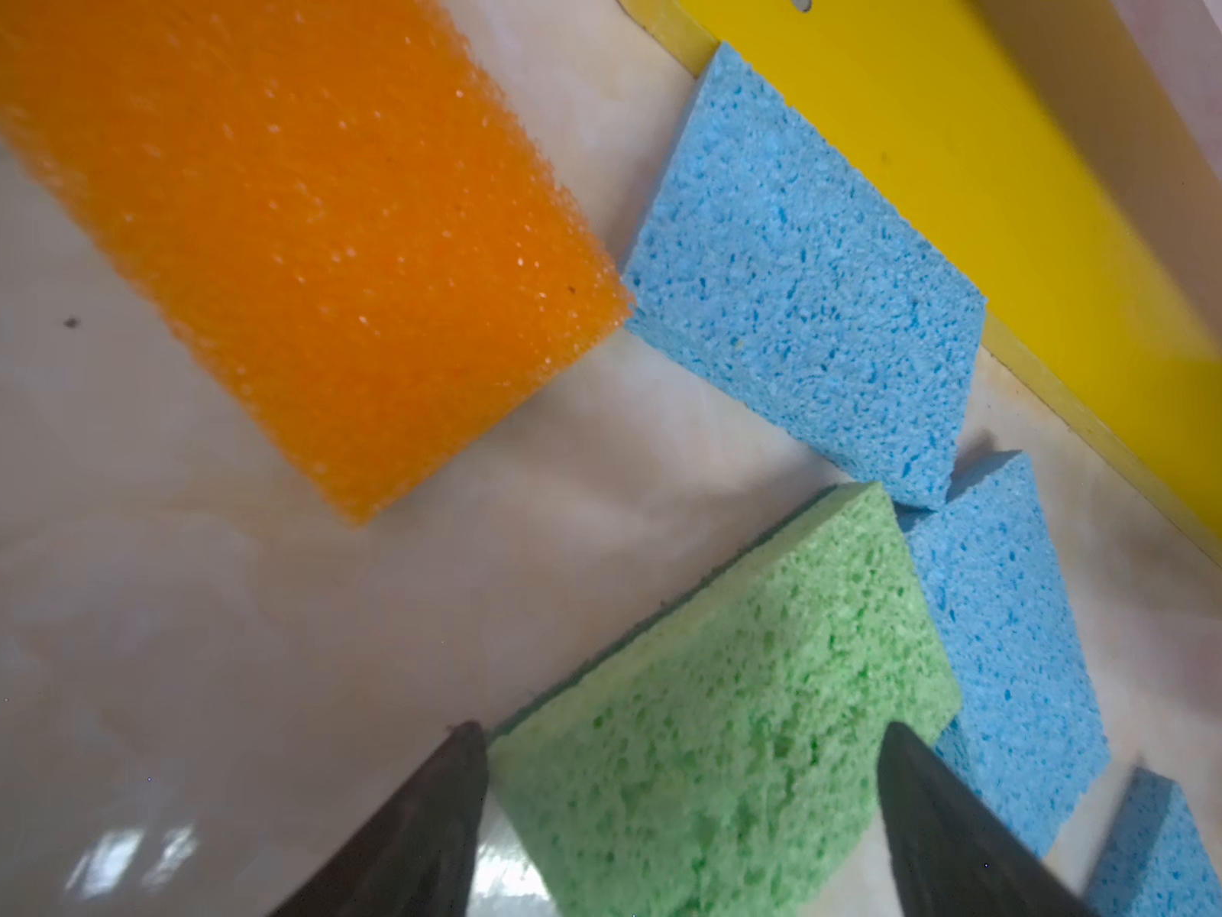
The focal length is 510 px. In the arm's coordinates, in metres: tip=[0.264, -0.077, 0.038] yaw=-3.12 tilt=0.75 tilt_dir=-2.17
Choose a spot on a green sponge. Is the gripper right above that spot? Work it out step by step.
Green sponge: pixel (685, 781)
Spot straight below the gripper: (648, 733)
Offset right in the picture: about 0.009 m
Offset up in the picture: about -0.011 m
Picture right, in the arm's axes = (cos(yaw), sin(yaw)) = (cos(-3.12), sin(-3.12)) = (-1.000, -0.022)
Picture up, in the arm's axes = (-sin(yaw), cos(yaw)) = (0.022, -1.000)
Move = offset right * picture right + offset up * picture up = 0.009 * (-1.000, -0.022) + (-0.011) * (0.022, -1.000) = (-0.009, 0.011) m
New position = tip + move = (0.264, -0.077) + (-0.009, 0.011) = (0.255, -0.066) m
Length of the move = sqrt((-0.009)^2 + 0.011^2) = 0.014 m
Lined up (within 0.02 m)? 0.014 < 0.02, so yes
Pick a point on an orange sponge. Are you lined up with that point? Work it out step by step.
Orange sponge: pixel (288, 154)
Spot straight below the gripper: (648, 733)
Offset right in the picture: about -0.066 m
Offset up in the picture: about 0.097 m
Picture right, in the arm's axes = (cos(yaw), sin(yaw)) = (cos(-3.12), sin(-3.12)) = (-1.000, -0.022)
Picture up, in the arm's axes = (-sin(yaw), cos(yaw)) = (0.022, -1.000)
Move = offset right * picture right + offset up * picture up = -0.066 * (-1.000, -0.022) + 0.097 * (0.022, -1.000) = (0.068, -0.096) m
New position = tip + move = (0.264, -0.077) + (0.068, -0.096) = (0.332, -0.173) m
Length of the move = sqrt(0.068^2 + (-0.096)^2) = 0.118 m
Lined up (within 0.02 m)? 0.118 >= 0.02, so no
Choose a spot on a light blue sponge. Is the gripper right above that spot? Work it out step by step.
Light blue sponge: pixel (1026, 750)
Spot straight below the gripper: (648, 733)
Offset right in the picture: about 0.146 m
Offset up in the picture: about -0.034 m
Picture right, in the arm's axes = (cos(yaw), sin(yaw)) = (cos(-3.12), sin(-3.12)) = (-1.000, -0.022)
Picture up, in the arm's axes = (-sin(yaw), cos(yaw)) = (0.022, -1.000)
Move = offset right * picture right + offset up * picture up = 0.146 * (-1.000, -0.022) + (-0.034) * (0.022, -1.000) = (-0.147, 0.031) m
New position = tip + move = (0.264, -0.077) + (-0.147, 0.031) = (0.117, -0.046) m
Length of the move = sqrt((-0.147)^2 + 0.031^2) = 0.150 m
Lined up (within 0.02 m)? 0.150 >= 0.02, so no
